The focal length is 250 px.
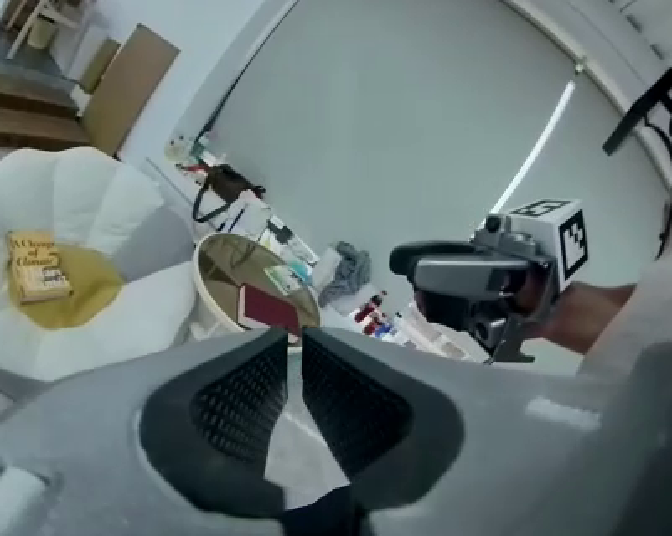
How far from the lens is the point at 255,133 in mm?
1363

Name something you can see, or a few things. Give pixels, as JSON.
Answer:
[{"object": "book", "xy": [37, 268]}]

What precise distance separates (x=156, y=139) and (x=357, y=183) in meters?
1.335

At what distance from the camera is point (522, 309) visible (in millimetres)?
227

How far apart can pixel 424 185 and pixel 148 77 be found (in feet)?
6.422

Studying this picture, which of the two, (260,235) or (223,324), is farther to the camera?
(260,235)

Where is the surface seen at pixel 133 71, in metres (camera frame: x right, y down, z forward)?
(-1.450, -1.333, 1.092)

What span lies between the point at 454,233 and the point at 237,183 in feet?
4.363

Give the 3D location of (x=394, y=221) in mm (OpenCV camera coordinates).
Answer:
(333, -251, 1405)

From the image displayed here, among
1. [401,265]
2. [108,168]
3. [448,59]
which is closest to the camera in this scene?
[401,265]

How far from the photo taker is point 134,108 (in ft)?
3.849

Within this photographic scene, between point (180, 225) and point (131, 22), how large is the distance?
75.48 inches

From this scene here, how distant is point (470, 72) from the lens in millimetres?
1096

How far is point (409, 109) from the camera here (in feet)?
3.972

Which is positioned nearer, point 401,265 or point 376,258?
point 401,265

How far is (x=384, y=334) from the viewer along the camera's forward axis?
1.509 meters

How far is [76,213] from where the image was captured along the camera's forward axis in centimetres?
64.5

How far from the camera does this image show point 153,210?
34.00 inches
